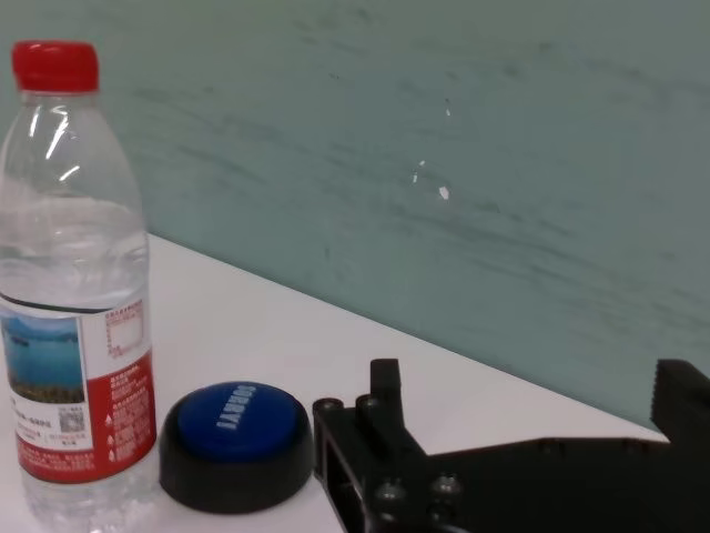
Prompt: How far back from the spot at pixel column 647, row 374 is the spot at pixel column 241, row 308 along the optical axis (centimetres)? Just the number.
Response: 11.9

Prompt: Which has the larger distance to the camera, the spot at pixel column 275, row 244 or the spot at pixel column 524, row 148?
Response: spot at pixel column 275, row 244

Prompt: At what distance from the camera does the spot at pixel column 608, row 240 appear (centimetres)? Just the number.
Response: 44.4

